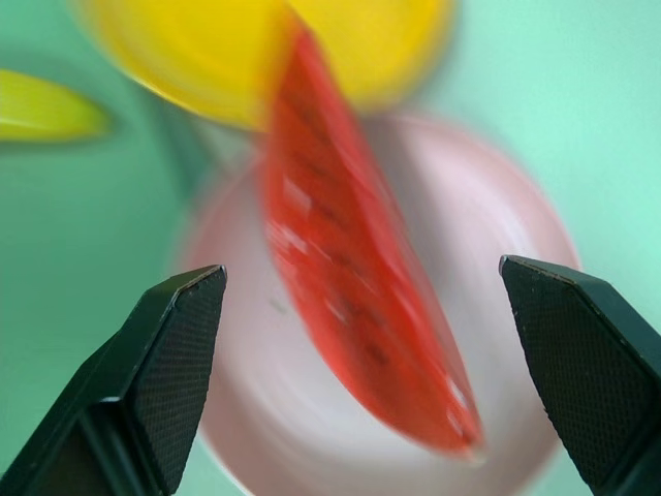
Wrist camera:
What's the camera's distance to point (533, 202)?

206 mm

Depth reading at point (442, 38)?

232 mm

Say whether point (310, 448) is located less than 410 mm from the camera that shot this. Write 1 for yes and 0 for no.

1

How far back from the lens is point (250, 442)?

166 mm

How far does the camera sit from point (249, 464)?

161 mm

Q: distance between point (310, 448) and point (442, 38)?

227 mm

